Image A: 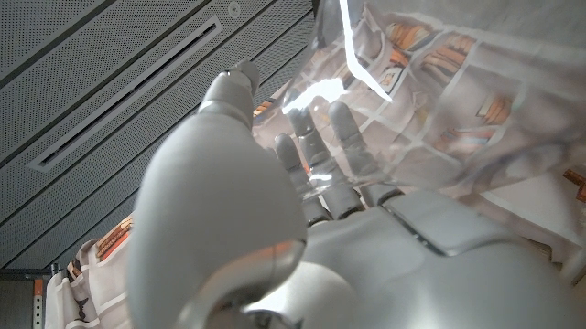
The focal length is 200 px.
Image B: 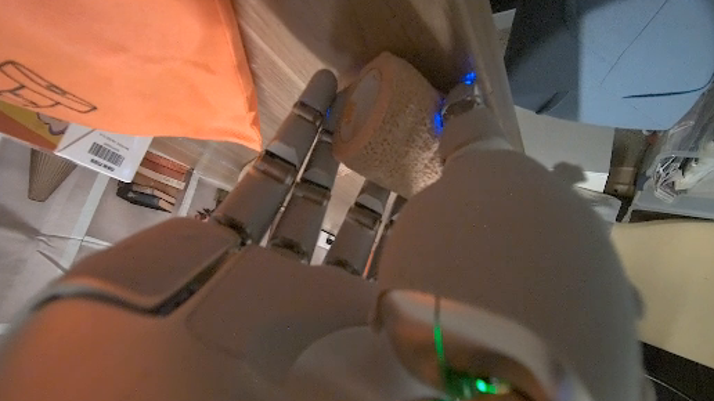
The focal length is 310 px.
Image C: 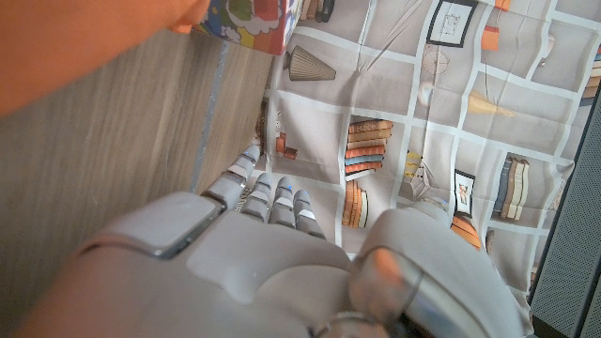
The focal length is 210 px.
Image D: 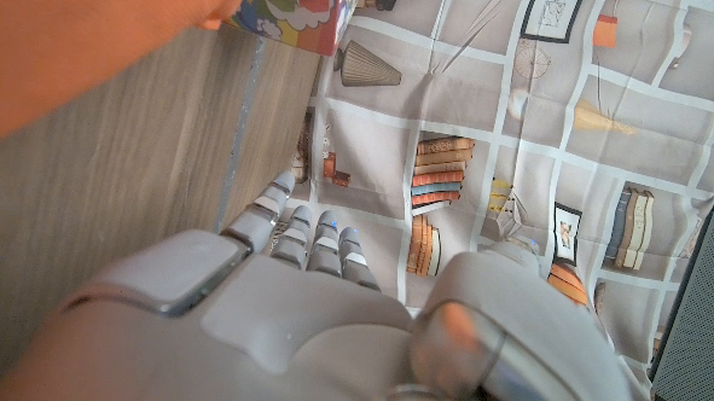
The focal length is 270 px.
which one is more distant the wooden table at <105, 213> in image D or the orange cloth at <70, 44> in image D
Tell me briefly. Looks like the wooden table.
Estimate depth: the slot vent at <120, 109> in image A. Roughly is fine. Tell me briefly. Looks like 114 centimetres.
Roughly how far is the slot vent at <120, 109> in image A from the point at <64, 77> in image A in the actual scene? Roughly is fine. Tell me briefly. Looks like 23 centimetres.
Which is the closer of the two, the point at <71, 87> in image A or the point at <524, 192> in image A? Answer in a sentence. I'd say the point at <524, 192> in image A.
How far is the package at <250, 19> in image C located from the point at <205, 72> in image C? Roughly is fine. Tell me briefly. Straight line: 9 centimetres.
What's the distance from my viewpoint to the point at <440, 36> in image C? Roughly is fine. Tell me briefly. Close to 54 centimetres.
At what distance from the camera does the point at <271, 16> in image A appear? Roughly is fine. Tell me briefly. Depth: 130 centimetres.
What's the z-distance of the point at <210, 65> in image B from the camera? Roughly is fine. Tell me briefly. Somewhere near 14 centimetres.
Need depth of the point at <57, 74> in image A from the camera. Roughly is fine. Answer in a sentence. The point at <57, 74> in image A sits about 92 centimetres away.
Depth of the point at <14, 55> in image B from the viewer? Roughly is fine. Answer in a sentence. It's roughly 12 centimetres from the lens.
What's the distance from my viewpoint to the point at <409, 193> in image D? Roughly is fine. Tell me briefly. Maybe 56 centimetres.
